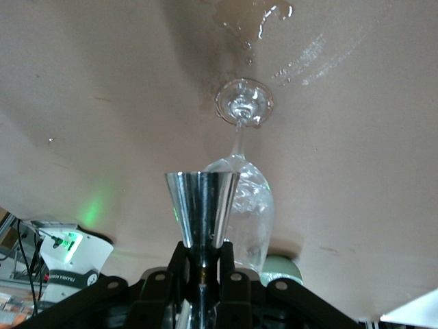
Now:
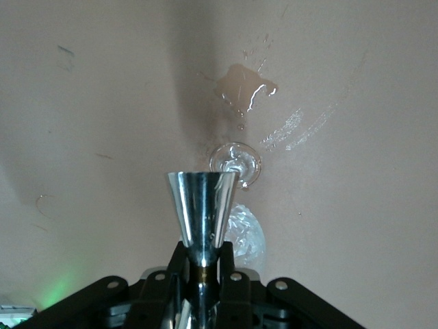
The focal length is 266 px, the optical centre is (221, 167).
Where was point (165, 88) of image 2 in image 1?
[154, 18]
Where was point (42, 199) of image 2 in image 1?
[53, 142]
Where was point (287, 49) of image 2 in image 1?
out of view
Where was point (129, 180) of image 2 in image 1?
[133, 121]
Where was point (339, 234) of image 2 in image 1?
[356, 167]
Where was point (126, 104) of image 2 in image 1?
[112, 40]
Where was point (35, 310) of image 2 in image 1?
[78, 226]
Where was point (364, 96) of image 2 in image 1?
[410, 13]
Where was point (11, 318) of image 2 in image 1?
[60, 231]
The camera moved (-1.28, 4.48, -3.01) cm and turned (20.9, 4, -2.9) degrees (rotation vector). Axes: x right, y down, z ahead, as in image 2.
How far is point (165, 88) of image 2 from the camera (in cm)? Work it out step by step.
Match in image 1: (154, 18)
Lens distortion: small
With the camera's turn undone = (154, 18) rotated by (-20.9, -4, 2.9) degrees = (148, 123)
Shift in y = 123 − 88 = 35 px
Pixels from centre = 123 − 167 = -44 px
Depth = (focal length × move down − pixels from centre × move ahead) ÷ shift = (266 × 4.48 − (-44) × (-3.01)) ÷ 35 = (1191.68 − 132.44) ÷ 35 = 1059.24 ÷ 35 = 30.3 cm
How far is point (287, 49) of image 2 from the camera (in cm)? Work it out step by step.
Match in image 1: out of view, so can't triangulate
Depth by eye ≈ 27.2 cm
